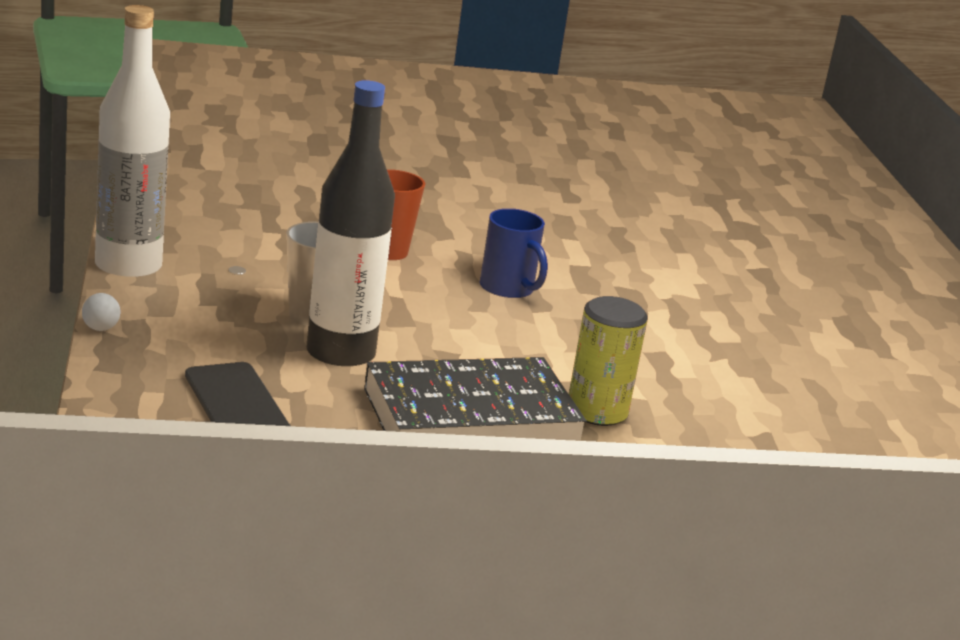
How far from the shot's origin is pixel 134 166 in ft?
5.957

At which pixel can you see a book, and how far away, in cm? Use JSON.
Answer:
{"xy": [473, 398], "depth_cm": 166.6}

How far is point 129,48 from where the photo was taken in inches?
70.06

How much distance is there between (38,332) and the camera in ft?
10.661

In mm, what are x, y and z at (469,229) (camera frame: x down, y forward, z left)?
(-116, 2123, 13)

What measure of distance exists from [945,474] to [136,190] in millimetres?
951

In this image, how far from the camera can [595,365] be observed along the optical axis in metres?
1.684

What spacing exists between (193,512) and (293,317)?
61.6 centimetres

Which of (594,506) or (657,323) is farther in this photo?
(657,323)

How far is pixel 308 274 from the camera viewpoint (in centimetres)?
179.1

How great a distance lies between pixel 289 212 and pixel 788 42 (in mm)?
2664

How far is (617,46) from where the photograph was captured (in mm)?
4314

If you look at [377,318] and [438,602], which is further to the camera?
[377,318]

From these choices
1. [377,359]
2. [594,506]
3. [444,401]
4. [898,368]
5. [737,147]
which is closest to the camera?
[594,506]

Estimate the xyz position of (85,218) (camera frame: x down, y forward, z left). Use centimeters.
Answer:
(-23.0, 374.5, 89.3)

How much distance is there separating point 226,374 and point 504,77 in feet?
3.720

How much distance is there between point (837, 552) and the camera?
1.327 meters

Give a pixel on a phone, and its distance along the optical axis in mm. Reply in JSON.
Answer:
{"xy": [234, 394], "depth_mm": 1658}

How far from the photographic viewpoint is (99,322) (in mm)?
1733
